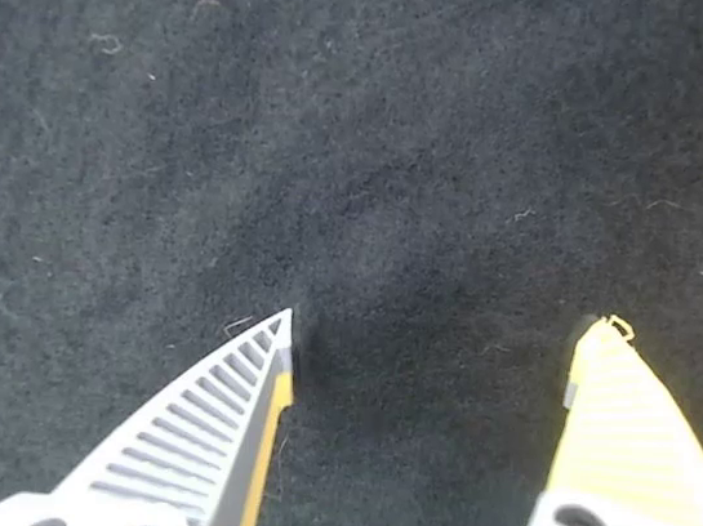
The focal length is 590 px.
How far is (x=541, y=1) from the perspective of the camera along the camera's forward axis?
119mm

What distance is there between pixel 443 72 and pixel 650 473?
81 millimetres

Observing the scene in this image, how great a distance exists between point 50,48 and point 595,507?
124mm

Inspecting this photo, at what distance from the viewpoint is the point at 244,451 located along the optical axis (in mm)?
92

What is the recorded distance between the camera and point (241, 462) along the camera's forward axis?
0.295 feet

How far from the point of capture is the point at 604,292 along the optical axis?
12.9 cm

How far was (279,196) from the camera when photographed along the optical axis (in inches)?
4.83

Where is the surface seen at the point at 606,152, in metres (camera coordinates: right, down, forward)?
(0.053, -0.023, 0.124)

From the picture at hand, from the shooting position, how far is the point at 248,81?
11.9cm

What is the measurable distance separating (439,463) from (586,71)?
8.9cm

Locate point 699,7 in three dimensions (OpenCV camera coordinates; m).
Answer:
(0.071, -0.052, 0.120)

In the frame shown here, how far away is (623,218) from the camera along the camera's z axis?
12.7 centimetres

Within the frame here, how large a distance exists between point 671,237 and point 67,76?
13.0 cm

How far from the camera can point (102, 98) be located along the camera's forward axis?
118 millimetres

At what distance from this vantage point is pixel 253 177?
4.79 inches

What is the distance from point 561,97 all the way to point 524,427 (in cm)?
7.1

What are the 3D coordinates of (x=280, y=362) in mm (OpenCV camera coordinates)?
(-13, 19, 112)

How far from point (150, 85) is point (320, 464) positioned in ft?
0.293
